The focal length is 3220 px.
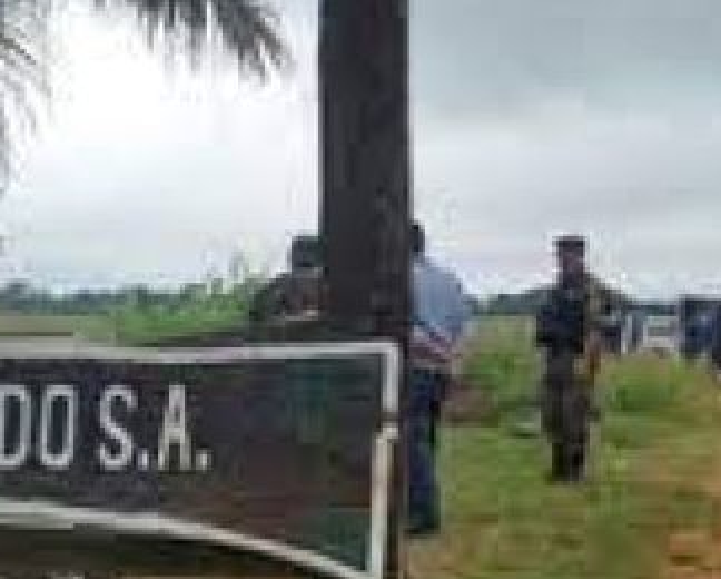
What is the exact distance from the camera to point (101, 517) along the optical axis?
11.5 meters

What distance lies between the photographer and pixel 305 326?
1165 cm

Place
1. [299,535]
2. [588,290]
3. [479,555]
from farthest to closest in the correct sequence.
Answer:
[588,290]
[479,555]
[299,535]

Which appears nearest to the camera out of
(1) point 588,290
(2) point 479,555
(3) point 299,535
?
(3) point 299,535

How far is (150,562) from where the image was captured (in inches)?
458

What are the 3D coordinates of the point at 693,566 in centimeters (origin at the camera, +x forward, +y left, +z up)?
(1549, -160, -133)

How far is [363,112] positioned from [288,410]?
1.19 meters

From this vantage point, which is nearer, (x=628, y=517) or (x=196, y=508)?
(x=196, y=508)

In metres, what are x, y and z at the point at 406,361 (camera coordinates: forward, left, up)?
(11.74, -0.17, -0.26)

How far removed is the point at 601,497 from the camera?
1919cm

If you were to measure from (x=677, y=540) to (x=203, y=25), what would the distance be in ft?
15.7

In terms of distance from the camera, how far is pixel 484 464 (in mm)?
22100

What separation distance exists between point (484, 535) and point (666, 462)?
670 centimetres

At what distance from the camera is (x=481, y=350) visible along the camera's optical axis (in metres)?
34.7

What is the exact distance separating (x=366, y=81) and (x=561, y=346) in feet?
27.7

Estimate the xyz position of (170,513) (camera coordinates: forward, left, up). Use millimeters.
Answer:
(11483, 678, -797)

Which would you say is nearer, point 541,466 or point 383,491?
point 383,491

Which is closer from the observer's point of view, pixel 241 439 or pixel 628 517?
pixel 241 439

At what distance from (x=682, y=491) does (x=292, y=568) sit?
28.1 feet

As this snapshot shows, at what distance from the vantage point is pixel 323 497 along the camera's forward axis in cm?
1148

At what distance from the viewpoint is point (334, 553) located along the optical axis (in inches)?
451

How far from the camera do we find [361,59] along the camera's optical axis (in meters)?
11.9

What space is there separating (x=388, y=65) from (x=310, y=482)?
5.22 feet
